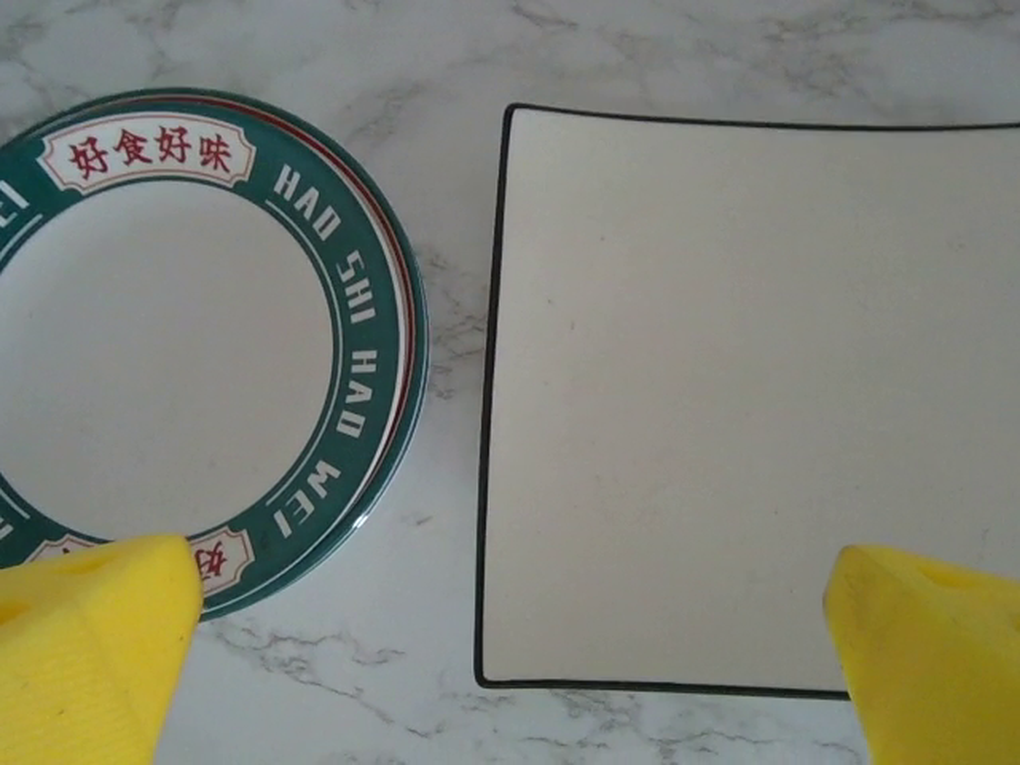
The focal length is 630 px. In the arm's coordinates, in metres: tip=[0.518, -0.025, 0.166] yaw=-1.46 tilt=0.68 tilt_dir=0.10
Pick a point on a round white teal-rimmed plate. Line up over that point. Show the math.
Round white teal-rimmed plate: pixel (214, 343)
Spot straight below the gripper: (512, 523)
Error right in the image ≈ -0.112 m
Error up in the image ≈ 0.064 m
Image right, in the arm's axes = (cos(yaw), sin(yaw)) = (cos(-1.46), sin(-1.46)) = (0.111, -0.994)
Image up, in the arm's axes = (-sin(yaw), cos(yaw)) = (0.994, 0.111)
Move = error right × image right + error up × image up = -0.112 × (0.111, -0.994) + 0.064 × (0.994, 0.111) = (0.051, 0.118) m
New position = tip + move = (0.518, -0.025) + (0.051, 0.118) = (0.569, 0.093) m
Length of the move = √(0.051² + 0.118²) = 0.129 m
Lined up before moving (within 0.02 m)? 0.129 ≥ 0.02, so no
